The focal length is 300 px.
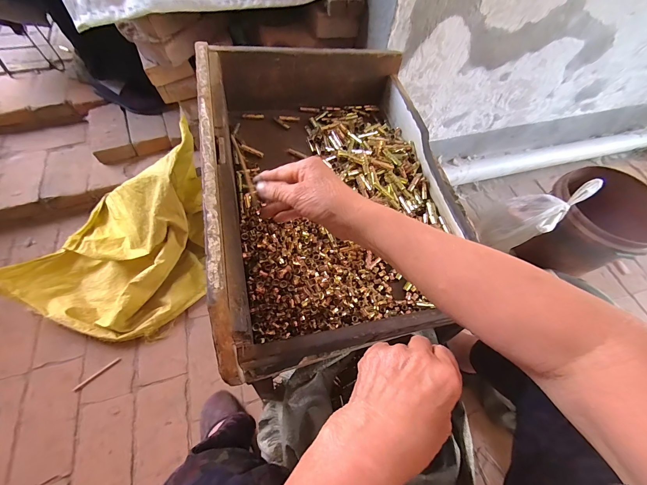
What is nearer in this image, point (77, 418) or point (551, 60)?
point (77, 418)

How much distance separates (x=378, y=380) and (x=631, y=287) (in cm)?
114.4

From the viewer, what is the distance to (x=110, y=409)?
25.95 inches

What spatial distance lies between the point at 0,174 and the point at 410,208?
1.209 metres

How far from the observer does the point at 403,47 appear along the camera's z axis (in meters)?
0.630

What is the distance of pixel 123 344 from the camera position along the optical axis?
0.730 metres

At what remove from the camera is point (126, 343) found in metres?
0.731

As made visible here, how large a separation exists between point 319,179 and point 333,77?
33.9 centimetres

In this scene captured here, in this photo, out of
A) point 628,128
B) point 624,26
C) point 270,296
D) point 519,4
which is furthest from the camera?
point 628,128

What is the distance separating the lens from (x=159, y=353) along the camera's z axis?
2.389 feet

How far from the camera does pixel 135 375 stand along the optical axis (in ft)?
2.300

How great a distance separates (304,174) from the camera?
325mm

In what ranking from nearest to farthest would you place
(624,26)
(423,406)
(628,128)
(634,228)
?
1. (423,406)
2. (624,26)
3. (634,228)
4. (628,128)

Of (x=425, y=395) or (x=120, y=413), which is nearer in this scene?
(x=425, y=395)

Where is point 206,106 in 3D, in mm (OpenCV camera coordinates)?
(-150, -175, 381)

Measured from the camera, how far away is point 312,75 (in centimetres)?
53.3

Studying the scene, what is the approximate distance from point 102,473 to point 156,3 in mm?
931

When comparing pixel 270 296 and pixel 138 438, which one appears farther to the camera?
pixel 138 438

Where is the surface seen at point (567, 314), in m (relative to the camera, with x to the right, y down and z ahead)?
(0.183, 0.054, 0.221)

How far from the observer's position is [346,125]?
537mm

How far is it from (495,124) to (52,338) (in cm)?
136.5

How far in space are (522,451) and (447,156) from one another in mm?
852

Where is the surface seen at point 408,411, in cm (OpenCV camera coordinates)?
(6.1, 12.1, 21.2)
